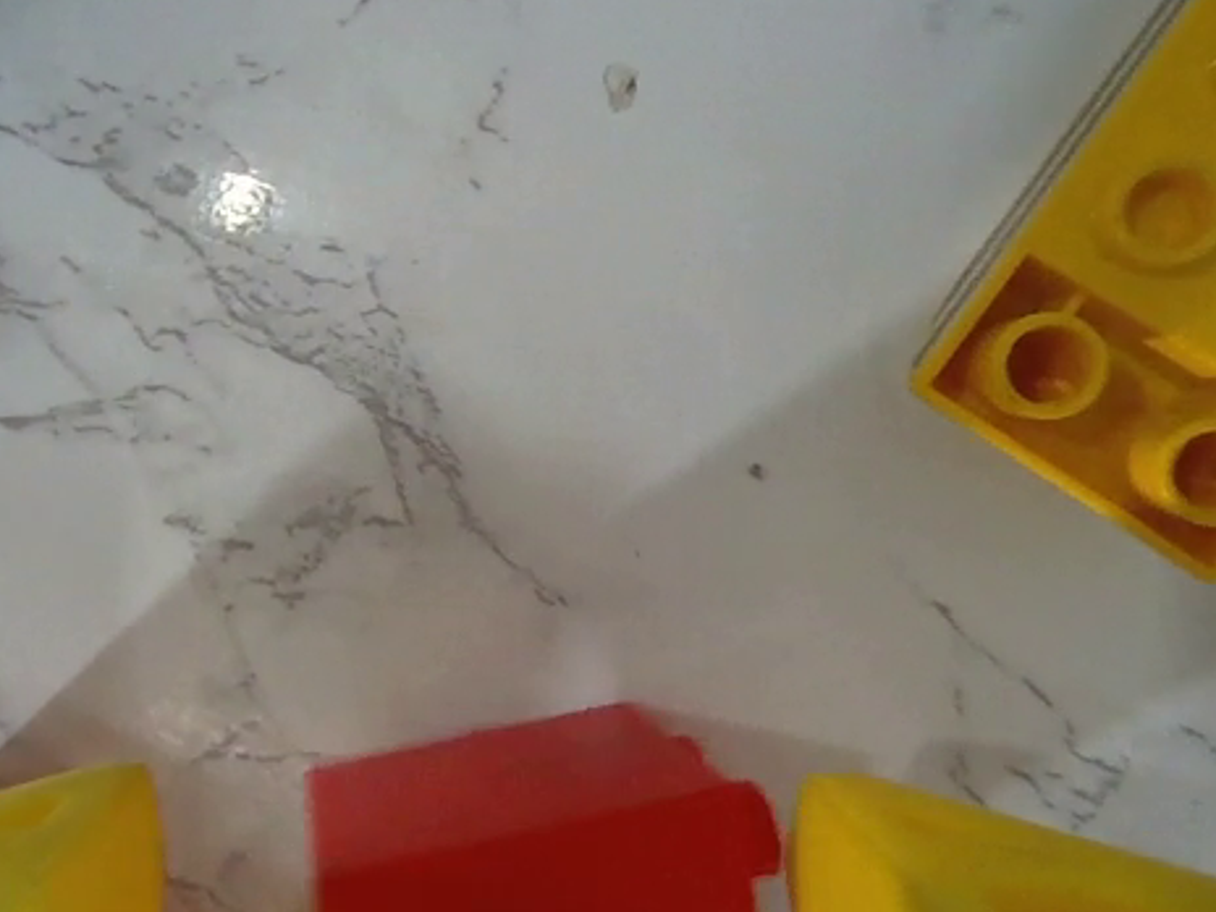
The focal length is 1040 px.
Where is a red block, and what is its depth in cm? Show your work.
Location: (533, 881)
Edges: (321, 906), (775, 868)
Size in the image = sqrt((775 - 321)**2 + (906 - 868)**2) = 456 px
True size ~ 4.1 cm
Distance from the camera = focal length * true size / size in the image = 1040 * 4.1 / 456 = 9.4 cm
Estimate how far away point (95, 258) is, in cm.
13.6
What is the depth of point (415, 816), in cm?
10.4
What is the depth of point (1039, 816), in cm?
11.2
